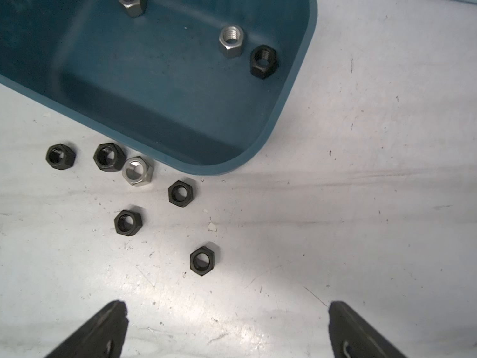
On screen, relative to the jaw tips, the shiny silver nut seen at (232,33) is higher.
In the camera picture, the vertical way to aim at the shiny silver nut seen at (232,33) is up.
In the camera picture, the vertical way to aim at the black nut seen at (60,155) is up.
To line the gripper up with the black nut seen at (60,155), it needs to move 17.1 centimeters left.
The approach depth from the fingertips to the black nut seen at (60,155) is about 14.4 centimeters.
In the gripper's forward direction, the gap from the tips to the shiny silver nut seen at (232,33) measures 19.2 centimeters.
